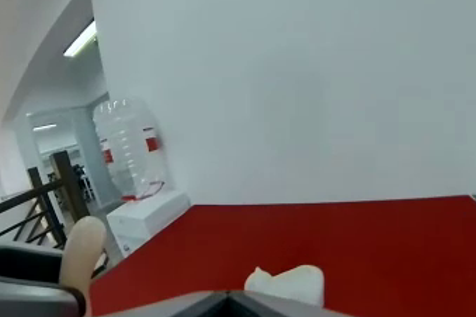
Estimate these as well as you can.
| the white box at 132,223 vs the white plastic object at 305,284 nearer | the white plastic object |
